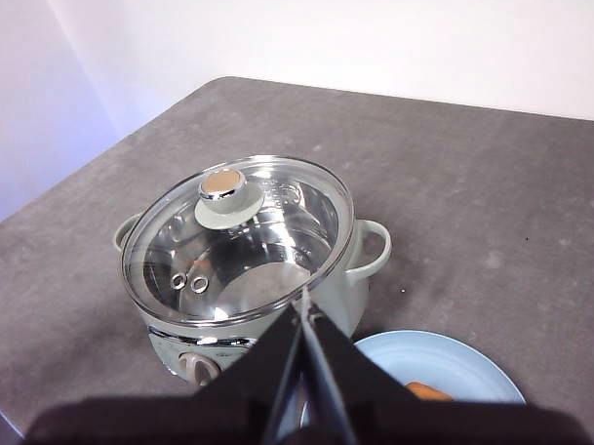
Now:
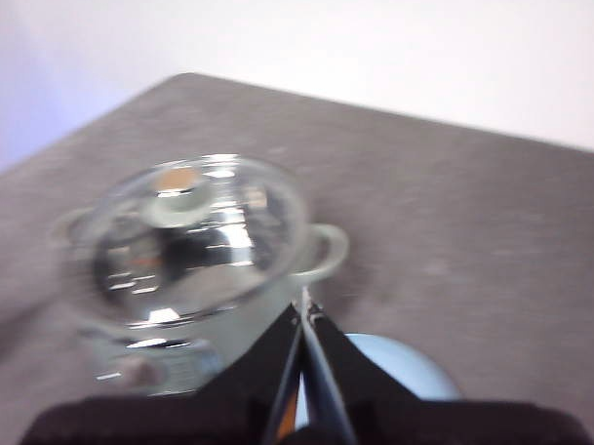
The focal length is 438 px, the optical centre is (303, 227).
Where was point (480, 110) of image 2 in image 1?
[529, 93]
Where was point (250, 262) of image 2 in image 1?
[295, 261]
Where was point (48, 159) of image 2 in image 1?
[99, 169]
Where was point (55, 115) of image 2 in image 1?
[103, 127]
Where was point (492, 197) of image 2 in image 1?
[547, 184]
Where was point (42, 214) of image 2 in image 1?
[95, 222]
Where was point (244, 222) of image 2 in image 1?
[286, 222]
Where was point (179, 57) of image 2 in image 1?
[217, 62]
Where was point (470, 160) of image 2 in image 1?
[521, 146]
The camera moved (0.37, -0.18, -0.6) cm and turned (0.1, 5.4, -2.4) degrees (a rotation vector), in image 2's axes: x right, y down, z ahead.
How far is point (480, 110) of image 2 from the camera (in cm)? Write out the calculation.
Same point in image 1: (529, 93)
Lens distortion: small
Corrected for the turn = (529, 93) rotated by (-0.1, -5.4, 2.4) degrees = (484, 108)
Disparity in x = 484 - 480 = 4 px, too small to triangulate
Depth ≈ 75.5 cm
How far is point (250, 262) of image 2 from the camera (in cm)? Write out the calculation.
Same point in image 1: (295, 261)
Lens distortion: small
Corrected for the turn = (295, 261) rotated by (-0.1, -5.4, 2.4) degrees = (252, 261)
Disparity in x = 252 - 250 = 2 px, too small to triangulate
Depth ≈ 54.9 cm
